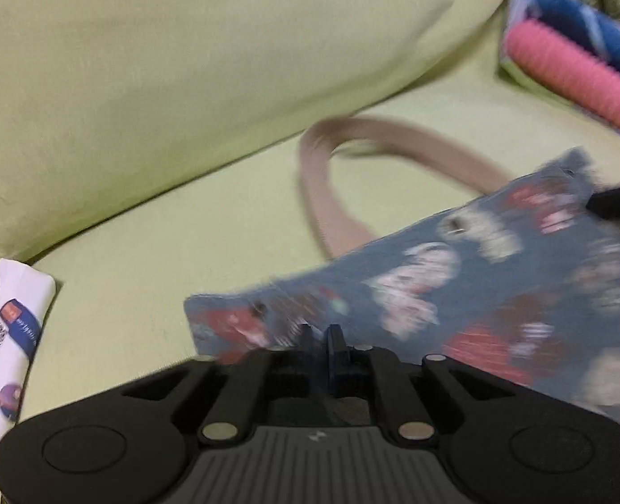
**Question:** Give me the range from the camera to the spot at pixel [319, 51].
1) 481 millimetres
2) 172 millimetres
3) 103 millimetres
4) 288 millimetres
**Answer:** 4

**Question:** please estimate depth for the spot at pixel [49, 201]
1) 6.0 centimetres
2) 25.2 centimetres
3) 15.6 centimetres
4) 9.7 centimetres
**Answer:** 2

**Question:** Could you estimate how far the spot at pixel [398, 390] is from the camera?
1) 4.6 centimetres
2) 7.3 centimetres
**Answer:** 2

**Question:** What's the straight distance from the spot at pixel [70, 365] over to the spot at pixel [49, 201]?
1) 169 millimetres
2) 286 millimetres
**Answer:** 1

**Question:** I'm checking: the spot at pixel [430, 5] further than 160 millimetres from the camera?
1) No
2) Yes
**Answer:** 2

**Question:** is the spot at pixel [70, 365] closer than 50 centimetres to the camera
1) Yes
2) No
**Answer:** 1

